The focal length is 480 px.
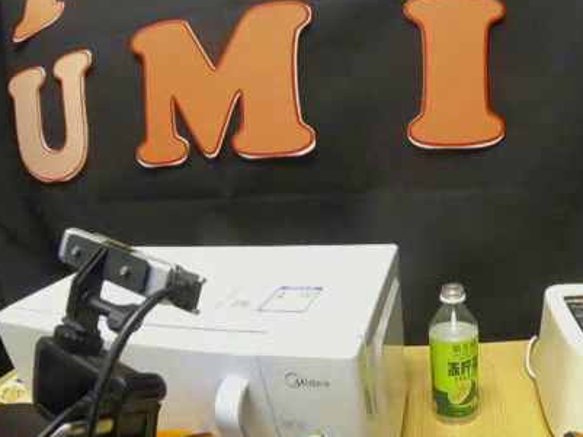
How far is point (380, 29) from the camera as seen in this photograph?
660 mm

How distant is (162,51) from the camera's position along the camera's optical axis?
0.763 m

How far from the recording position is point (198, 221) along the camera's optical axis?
810mm

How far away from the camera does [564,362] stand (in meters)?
0.395

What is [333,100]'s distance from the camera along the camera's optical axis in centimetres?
70.3

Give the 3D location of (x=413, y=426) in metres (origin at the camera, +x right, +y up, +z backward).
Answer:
(0.133, -0.288, -0.497)

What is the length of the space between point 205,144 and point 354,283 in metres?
0.456

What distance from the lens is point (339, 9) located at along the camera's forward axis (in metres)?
0.670

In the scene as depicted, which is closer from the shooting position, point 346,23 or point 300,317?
point 300,317

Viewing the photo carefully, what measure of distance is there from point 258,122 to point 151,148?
21.1 centimetres

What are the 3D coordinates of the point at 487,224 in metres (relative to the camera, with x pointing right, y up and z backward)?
(0.304, -0.009, -0.675)

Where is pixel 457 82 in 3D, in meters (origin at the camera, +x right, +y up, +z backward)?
(0.240, 0.241, -0.644)

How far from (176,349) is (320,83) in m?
0.518

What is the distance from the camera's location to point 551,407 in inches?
16.62

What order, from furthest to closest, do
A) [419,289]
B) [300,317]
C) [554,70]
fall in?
[419,289], [554,70], [300,317]

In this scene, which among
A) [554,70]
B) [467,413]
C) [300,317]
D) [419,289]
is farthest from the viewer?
[419,289]

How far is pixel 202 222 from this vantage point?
0.808 m

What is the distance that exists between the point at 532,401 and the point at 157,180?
2.368 ft

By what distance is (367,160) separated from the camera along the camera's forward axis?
708 millimetres

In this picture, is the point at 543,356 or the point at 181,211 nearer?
the point at 543,356

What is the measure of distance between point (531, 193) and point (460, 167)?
0.123m

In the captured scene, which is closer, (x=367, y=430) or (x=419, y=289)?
(x=367, y=430)

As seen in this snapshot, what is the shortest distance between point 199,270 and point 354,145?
337 millimetres
